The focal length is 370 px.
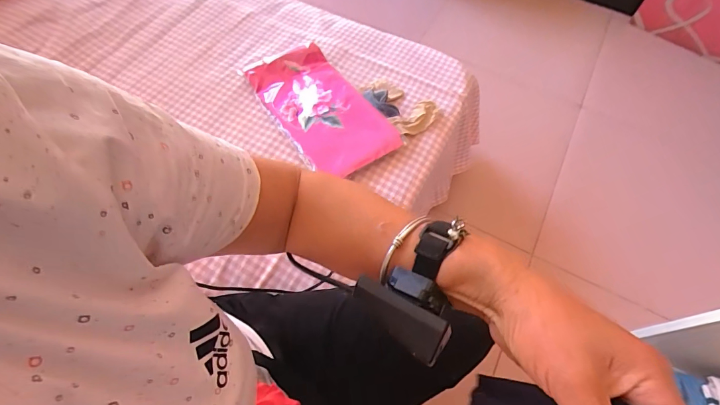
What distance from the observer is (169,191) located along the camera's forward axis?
0.643 feet

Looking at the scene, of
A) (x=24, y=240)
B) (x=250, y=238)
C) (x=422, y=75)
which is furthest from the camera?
(x=422, y=75)

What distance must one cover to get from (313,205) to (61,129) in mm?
182

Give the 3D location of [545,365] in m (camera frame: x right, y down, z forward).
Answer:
(0.099, 0.087, 0.199)

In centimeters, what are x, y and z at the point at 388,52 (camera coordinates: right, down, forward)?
(6.4, -34.3, 85.0)

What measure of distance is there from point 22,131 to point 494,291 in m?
0.246

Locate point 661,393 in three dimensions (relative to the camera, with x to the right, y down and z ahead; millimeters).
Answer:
(150, 95, 185)

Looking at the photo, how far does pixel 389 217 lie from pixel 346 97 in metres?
0.517

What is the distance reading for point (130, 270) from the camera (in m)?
0.180

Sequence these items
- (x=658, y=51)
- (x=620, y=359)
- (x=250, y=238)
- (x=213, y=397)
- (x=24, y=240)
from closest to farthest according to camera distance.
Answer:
(x=24, y=240) → (x=620, y=359) → (x=213, y=397) → (x=250, y=238) → (x=658, y=51)

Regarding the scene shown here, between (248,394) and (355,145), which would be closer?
(248,394)

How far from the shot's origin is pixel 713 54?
129.4 cm

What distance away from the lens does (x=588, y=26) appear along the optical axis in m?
1.360

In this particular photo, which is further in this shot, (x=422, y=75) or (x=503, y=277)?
(x=422, y=75)

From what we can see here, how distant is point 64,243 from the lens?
15.7cm

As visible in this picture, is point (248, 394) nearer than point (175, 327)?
No

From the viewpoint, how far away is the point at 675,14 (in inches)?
50.41

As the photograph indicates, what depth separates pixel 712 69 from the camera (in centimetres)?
131.7

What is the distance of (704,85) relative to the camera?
4.371 ft

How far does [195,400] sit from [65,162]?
0.143m

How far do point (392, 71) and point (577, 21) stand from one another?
3.304 ft

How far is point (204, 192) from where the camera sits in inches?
8.78

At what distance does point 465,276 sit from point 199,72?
0.760 metres
